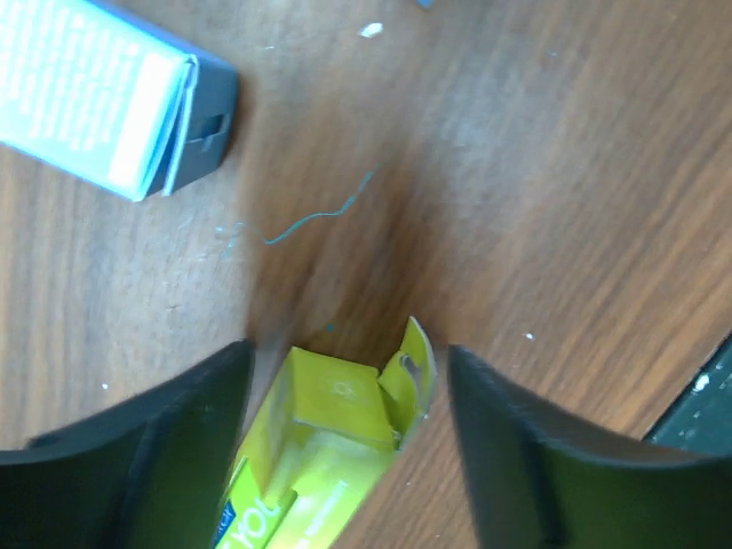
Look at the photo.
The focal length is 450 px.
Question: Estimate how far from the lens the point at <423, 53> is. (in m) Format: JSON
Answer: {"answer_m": 0.121}

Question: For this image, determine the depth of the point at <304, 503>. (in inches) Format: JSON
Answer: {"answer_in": 4.9}

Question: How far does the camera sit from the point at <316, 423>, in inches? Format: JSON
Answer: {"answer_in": 4.8}

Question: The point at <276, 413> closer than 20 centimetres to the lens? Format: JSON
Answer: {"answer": true}

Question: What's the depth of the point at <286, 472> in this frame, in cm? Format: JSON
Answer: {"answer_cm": 12.2}

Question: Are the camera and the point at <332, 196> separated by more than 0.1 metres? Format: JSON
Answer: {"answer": true}

